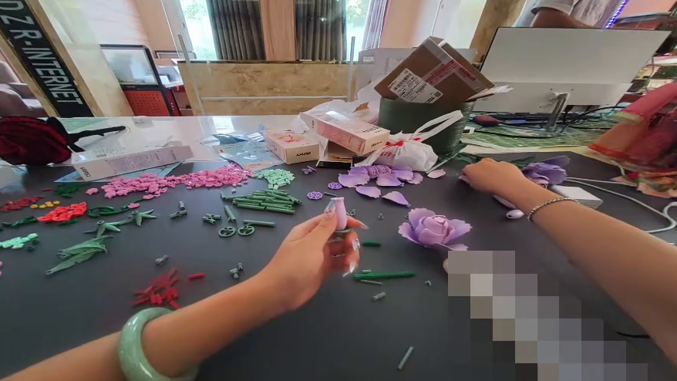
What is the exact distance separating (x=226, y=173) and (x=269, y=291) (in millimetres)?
393

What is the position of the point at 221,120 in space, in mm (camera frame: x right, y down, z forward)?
(-3749, -2962, 7234)

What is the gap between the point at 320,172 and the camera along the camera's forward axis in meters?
0.543

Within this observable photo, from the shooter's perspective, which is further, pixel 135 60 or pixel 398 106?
pixel 135 60

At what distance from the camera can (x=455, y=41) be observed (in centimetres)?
296.5

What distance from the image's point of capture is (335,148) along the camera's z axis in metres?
0.640

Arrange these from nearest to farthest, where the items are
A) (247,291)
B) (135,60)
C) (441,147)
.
(247,291) → (441,147) → (135,60)

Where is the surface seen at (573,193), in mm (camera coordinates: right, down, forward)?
(414, 4, 473)

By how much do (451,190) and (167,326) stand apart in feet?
1.628

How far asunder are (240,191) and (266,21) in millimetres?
2512

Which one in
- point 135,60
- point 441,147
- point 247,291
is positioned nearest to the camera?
point 247,291

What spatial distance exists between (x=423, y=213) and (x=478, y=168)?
0.177 m

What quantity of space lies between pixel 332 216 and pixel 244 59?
2748mm

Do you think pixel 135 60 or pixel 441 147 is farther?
pixel 135 60

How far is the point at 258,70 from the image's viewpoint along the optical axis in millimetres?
2163

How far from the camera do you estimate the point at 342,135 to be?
1.777 feet

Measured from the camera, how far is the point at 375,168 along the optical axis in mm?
526

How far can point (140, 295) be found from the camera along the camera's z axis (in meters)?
0.251

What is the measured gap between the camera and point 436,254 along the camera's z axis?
338 mm

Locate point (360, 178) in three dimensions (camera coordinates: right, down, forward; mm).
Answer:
(43, -33, 503)

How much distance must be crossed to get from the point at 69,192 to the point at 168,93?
3666 millimetres

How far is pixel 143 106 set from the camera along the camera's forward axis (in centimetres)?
293.6
